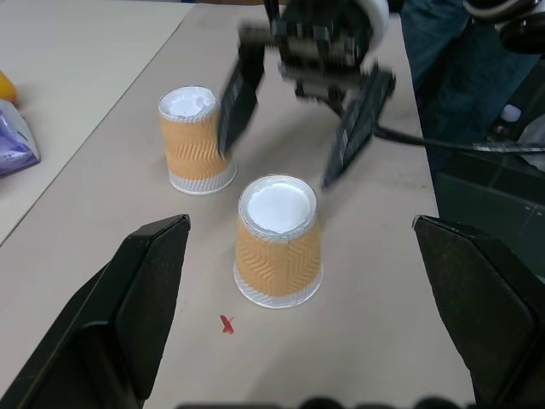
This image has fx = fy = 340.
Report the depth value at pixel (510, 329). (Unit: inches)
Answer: 2.5 inches.
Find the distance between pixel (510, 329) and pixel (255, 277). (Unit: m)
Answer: 0.182 meters.
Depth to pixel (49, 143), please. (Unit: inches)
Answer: 15.0 inches.
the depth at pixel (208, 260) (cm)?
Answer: 27.9 centimeters.
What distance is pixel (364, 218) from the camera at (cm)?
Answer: 30.6 centimeters.
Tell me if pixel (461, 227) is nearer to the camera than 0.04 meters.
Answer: No.
